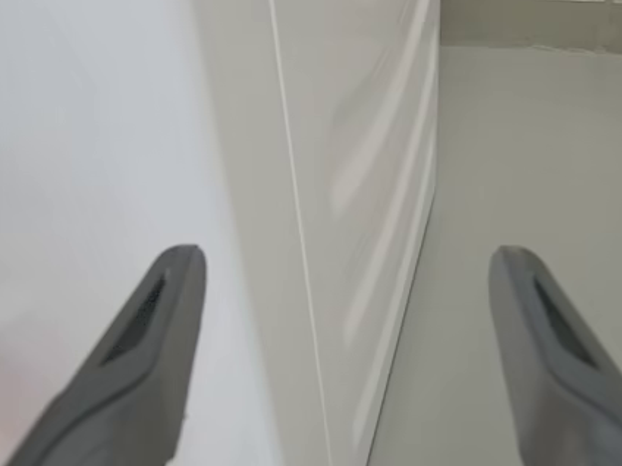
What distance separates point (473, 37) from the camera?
The depth at point (473, 37) is 92.0 cm.
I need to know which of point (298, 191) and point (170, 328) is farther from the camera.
Of the two, point (298, 191) and point (170, 328), the farther is point (298, 191).
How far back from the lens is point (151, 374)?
Point (151, 374) has a depth from the camera of 8.1 cm.
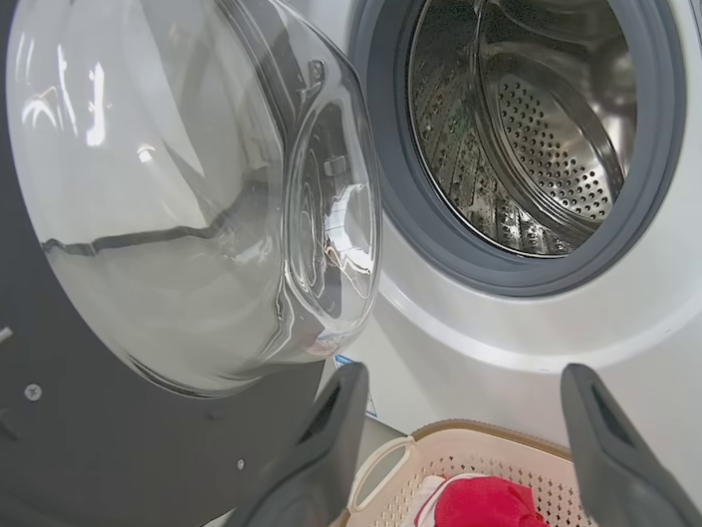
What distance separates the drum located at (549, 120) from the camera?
The depth at the drum located at (549, 120) is 74.4 cm.
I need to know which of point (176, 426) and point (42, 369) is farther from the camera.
Of the two, point (176, 426) and point (42, 369), the farther is point (176, 426).
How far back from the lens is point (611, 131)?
Point (611, 131) has a depth from the camera of 68.9 cm.
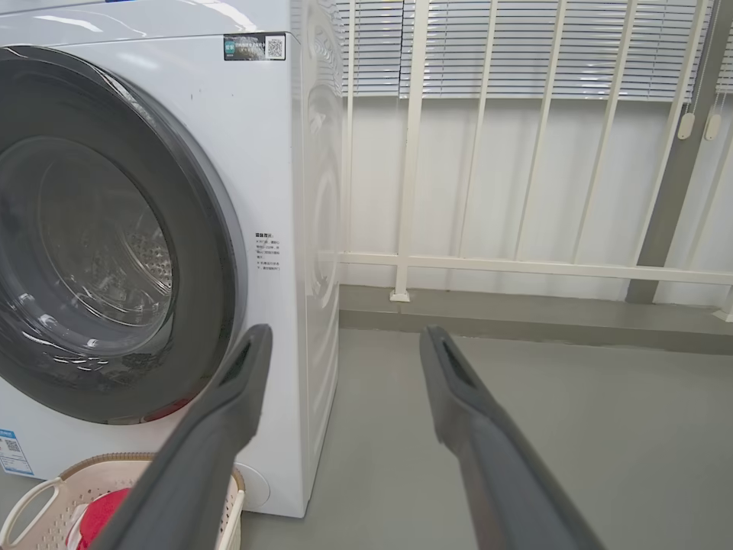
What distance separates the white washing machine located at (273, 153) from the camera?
The depth at the white washing machine located at (273, 153) is 41.6 cm.
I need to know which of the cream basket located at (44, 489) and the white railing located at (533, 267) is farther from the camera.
Of the two, the cream basket located at (44, 489) and the white railing located at (533, 267), the farther is the white railing.
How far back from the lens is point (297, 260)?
Point (297, 260) has a depth from the camera of 46.7 cm.
